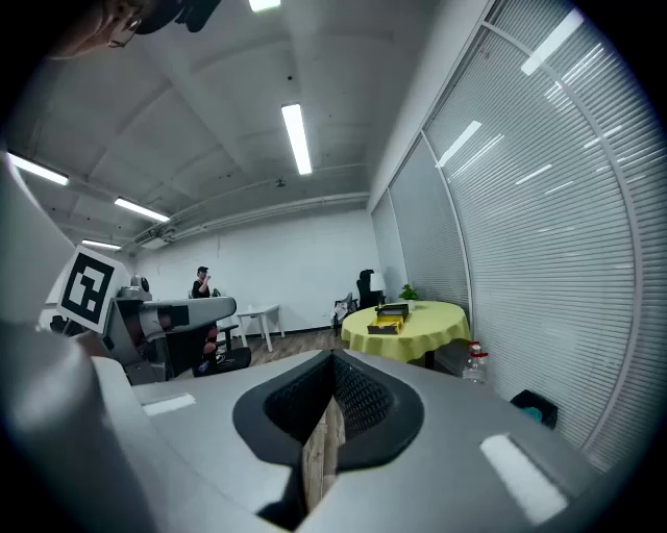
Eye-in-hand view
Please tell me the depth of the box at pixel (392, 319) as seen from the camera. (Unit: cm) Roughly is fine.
111 centimetres
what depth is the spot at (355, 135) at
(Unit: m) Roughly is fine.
2.42 metres
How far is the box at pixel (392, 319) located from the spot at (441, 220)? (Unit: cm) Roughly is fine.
101 centimetres
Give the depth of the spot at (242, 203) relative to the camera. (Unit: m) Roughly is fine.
3.60 metres
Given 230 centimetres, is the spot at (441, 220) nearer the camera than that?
Yes
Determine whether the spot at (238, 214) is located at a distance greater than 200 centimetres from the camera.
Yes
